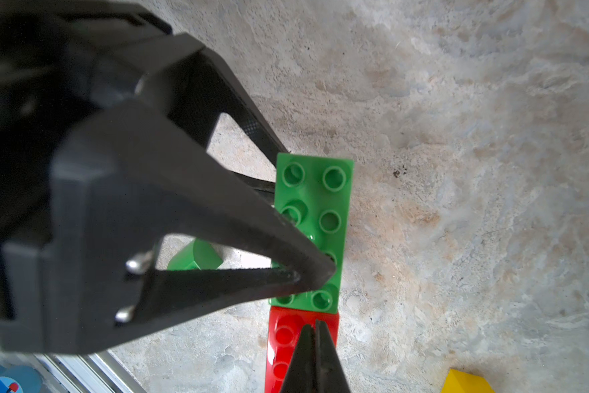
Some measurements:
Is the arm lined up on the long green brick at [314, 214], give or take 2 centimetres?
no
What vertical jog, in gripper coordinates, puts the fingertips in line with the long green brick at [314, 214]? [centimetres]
4.2 centimetres up
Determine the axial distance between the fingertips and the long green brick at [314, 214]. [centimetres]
2.1 centimetres
